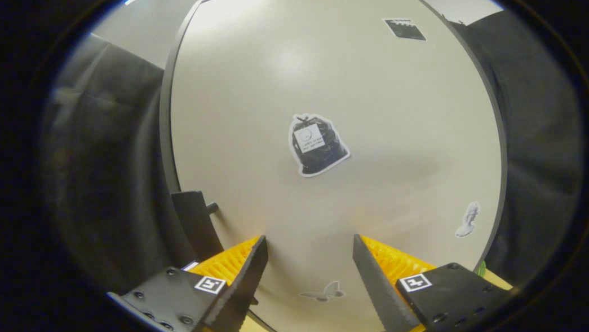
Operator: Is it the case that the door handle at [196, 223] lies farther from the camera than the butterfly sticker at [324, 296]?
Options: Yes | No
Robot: No
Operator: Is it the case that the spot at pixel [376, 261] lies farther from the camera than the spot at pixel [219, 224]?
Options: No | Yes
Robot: No
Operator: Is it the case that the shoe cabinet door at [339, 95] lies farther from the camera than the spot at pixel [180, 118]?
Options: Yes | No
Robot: No
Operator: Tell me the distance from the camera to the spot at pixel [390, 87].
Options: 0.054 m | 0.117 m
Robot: 0.117 m
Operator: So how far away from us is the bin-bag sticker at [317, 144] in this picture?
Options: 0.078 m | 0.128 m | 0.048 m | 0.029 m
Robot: 0.128 m
